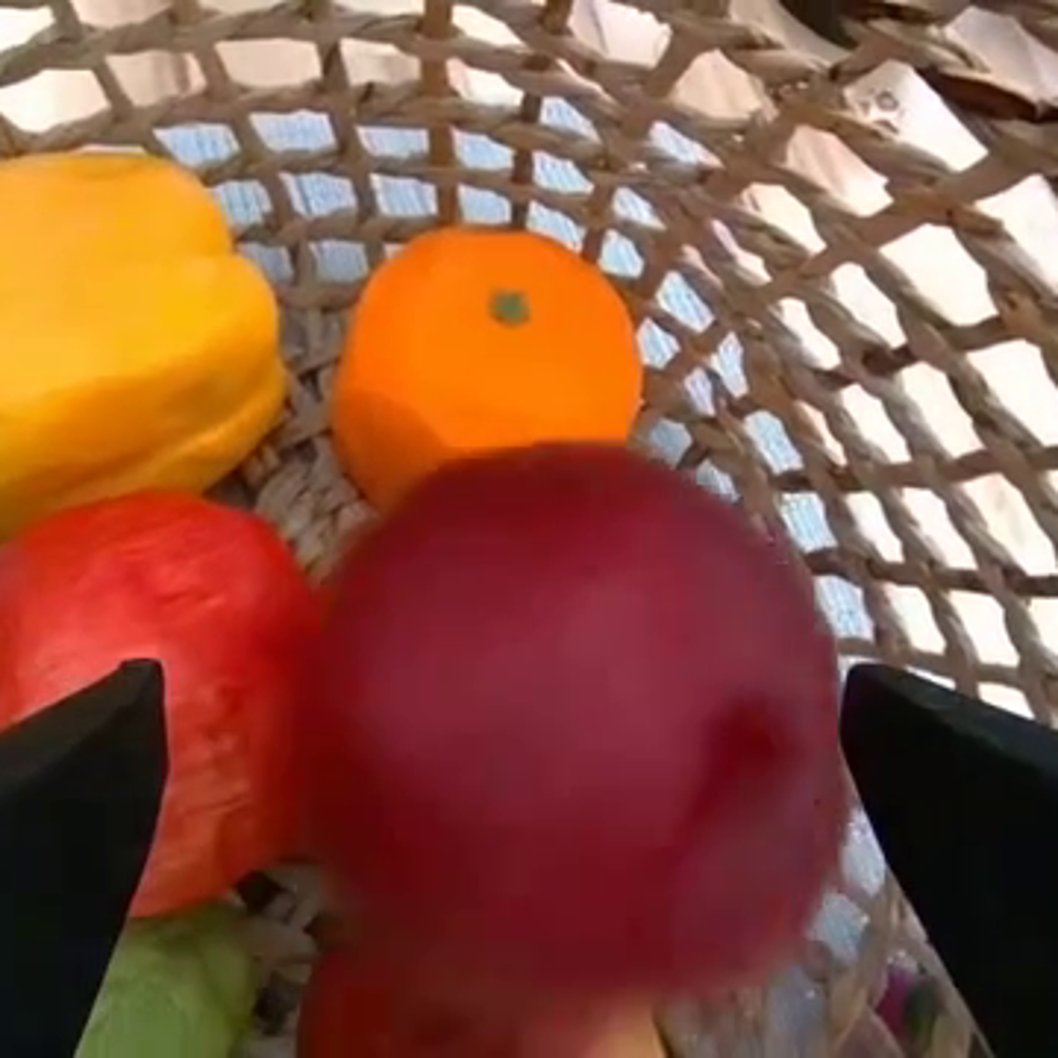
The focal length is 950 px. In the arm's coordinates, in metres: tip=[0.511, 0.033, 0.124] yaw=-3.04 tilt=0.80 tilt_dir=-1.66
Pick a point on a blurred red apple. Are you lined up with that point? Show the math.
Blurred red apple: pixel (574, 721)
Going straight down, the gripper lands at: (522, 697)
Gap right in the image ≈ 0.006 m
Gap up in the image ≈ -0.003 m
Image right, in the arm's axes = (cos(yaw), sin(yaw)) = (cos(-3.04), sin(-3.04)) = (-0.995, -0.101)
Image up, in the arm's axes = (-sin(yaw), cos(yaw)) = (0.101, -0.995)
Move = gap right · image right + gap up · image up = 0.006 · (-0.995, -0.101) + (-0.003) · (0.101, -0.995) = (-0.006, 0.002) m
New position = tip + move = (0.511, 0.033) + (-0.006, 0.002) = (0.505, 0.035) m
Distance to move = √((-0.006)² + 0.002²) = 0.006 m
Lined up (within 0.02 m)? 0.006 < 0.02, so yes
